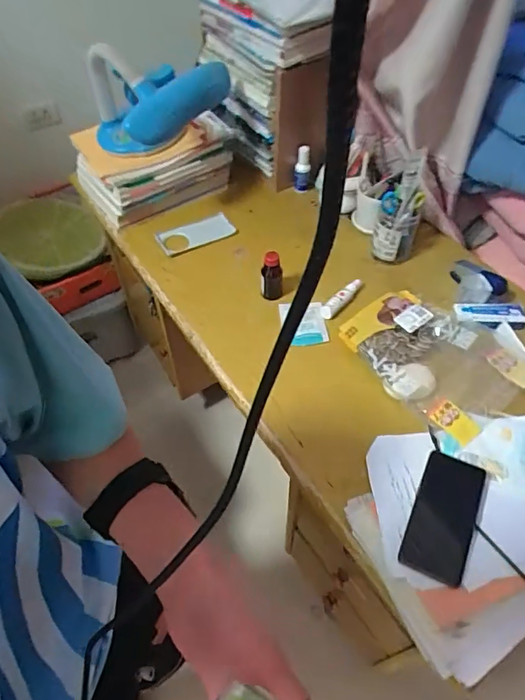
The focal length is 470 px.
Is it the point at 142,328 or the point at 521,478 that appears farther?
the point at 142,328

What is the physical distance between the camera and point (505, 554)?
60.8 cm

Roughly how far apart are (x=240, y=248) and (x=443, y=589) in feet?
2.50

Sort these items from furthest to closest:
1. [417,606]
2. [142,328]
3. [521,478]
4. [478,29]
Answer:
[142,328], [478,29], [521,478], [417,606]

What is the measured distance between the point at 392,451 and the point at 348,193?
619mm

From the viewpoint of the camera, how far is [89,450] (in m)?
0.40

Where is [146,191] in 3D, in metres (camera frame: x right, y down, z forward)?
(-0.269, -0.367, 1.098)

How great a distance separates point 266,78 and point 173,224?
0.38 m

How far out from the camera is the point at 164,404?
177.1 centimetres

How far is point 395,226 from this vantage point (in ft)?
3.11

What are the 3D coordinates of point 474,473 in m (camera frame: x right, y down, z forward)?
(0.300, 0.175, 0.669)

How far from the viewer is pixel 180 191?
3.788 ft

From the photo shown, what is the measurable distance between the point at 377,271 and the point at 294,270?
0.18 metres

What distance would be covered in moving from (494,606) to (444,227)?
0.86 meters

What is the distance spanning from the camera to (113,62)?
35.76 inches

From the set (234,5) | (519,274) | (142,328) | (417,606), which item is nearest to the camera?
(417,606)

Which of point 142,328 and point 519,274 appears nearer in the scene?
point 519,274

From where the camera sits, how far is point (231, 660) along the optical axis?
32.9cm

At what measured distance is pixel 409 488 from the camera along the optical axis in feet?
2.18

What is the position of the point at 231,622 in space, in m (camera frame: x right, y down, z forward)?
(-0.022, 0.194, 0.338)

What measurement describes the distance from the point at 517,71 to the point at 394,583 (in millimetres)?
975

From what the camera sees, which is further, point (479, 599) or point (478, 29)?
point (478, 29)

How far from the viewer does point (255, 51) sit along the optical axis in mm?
1071
